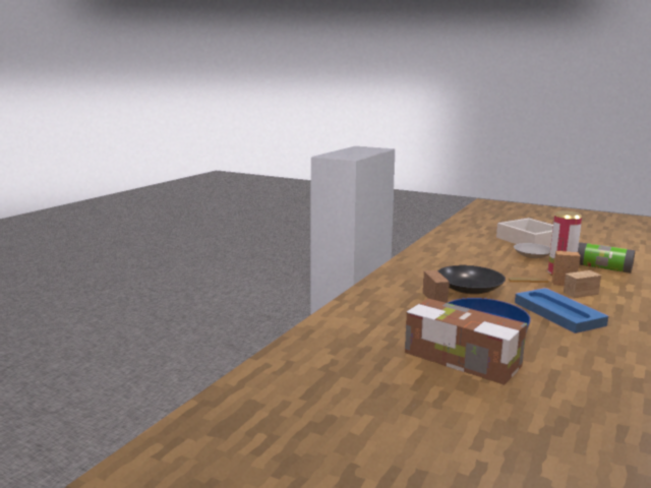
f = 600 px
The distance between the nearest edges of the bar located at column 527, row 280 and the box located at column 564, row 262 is 0.8 centimetres.
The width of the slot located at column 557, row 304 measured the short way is 3.3 centimetres.
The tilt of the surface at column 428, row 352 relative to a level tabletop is 90 deg.
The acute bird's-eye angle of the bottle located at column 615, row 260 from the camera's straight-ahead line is 58 deg.
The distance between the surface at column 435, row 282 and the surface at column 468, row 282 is 15.2 centimetres.
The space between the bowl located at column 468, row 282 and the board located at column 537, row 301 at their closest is 3.4 centimetres.
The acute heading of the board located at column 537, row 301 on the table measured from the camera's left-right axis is 66 deg.
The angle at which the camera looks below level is 17 deg.
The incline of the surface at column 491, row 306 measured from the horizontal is 76 deg.
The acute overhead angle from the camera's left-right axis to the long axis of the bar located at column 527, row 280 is 3 deg.
